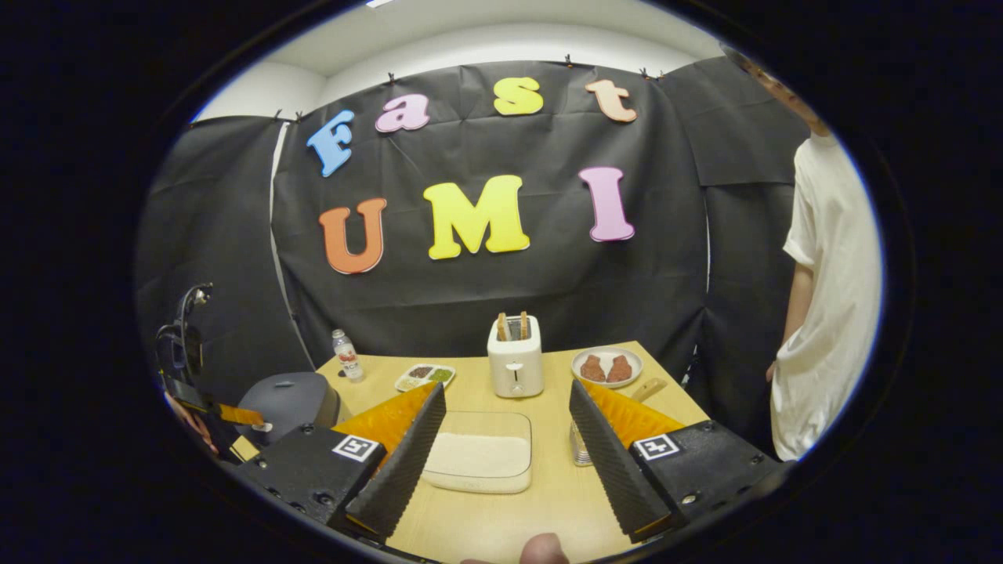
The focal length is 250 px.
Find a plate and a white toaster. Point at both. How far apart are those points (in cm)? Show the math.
Plate: at (607, 353), depth ≈ 69.2 cm
White toaster: at (513, 355), depth ≈ 53.7 cm
Difference across the image ≈ 29.7 cm
Depth difference = 69.2 − 53.7 = 15.5 cm
Straight-line distance = √(difference across the image² + depth difference²) = √(29.7² + 15.5²) = 33.5 cm
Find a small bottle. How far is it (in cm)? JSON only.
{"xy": [342, 343], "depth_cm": 60.2}
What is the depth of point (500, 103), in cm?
73.8
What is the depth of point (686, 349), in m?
0.882
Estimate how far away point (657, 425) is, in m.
0.077
